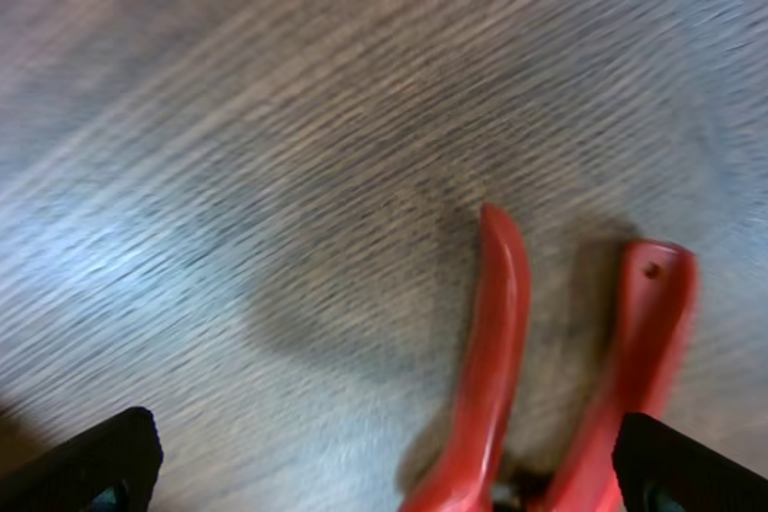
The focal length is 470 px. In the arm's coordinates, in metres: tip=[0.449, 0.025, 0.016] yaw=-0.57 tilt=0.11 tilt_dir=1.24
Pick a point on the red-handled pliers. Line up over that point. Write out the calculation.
Red-handled pliers: at (448, 501)
Going straight down, the gripper lands at: (391, 363)
Gap right in the image ≈ 0.014 m
Gap up in the image ≈ -0.030 m
Image right, in the arm's axes = (cos(yaw), sin(yaw)) = (cos(-0.57), sin(-0.57)) = (0.842, -0.540)
Image up, in the arm's axes = (-sin(yaw), cos(yaw)) = (0.540, 0.842)
Move = gap right × image right + gap up × image up = 0.014 × (0.842, -0.540) + (-0.030) × (0.540, 0.842) = (-0.004, -0.033) m
Target = tip + move = (0.449, 0.025) + (-0.004, -0.033) = (0.445, -0.008) m
Distance to move = √((-0.004)² + (-0.033)²) = 0.033 m
Lined up before moving (within 0.02 m)? 0.033 ≥ 0.02, so no
